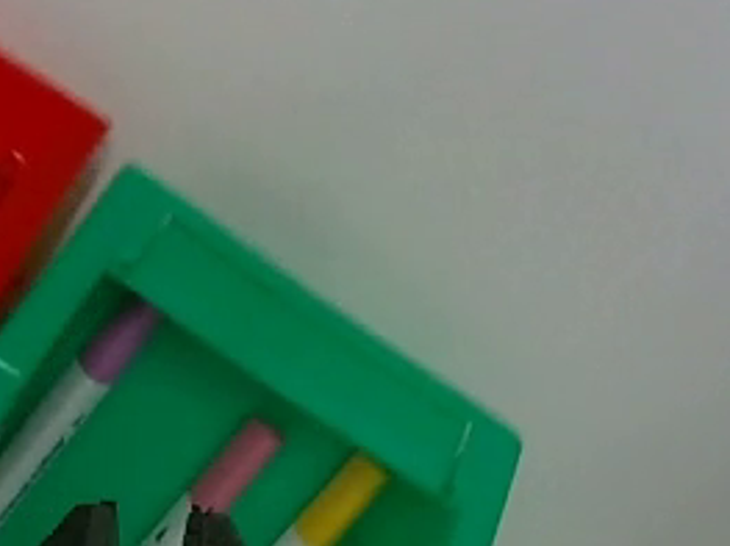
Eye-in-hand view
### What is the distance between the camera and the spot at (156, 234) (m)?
About 0.248m.

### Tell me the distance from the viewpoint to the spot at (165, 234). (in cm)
About 25.0cm.

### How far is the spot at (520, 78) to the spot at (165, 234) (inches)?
About 3.9in.

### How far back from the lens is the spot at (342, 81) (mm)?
About 281mm.

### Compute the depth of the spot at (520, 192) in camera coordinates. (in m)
About 0.291m.

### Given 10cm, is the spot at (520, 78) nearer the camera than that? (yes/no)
No.

